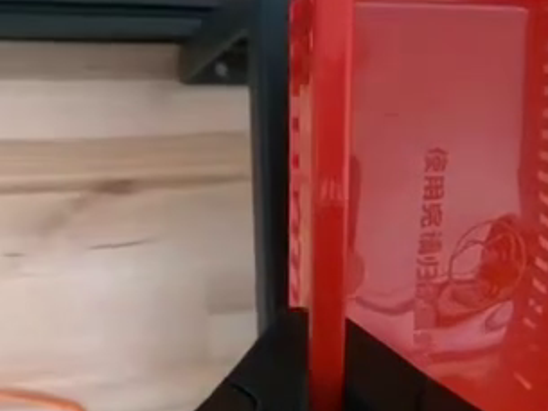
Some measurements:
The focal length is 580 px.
Is the separation between the spot at (252, 112) and the camera under 39 cm? Return a boolean.
true
Depth estimate for the spot at (441, 171), please.
18.7 cm
Farther one, the spot at (525, 42) or the spot at (408, 381)?
the spot at (525, 42)
depth check: the spot at (87, 72) vs the spot at (324, 327), which is farther
the spot at (87, 72)
Is the spot at (331, 397) at less than 10 cm from the camera? Return a boolean.
true
How far is the spot at (87, 72) to the spot at (525, 42)?
18.2 cm
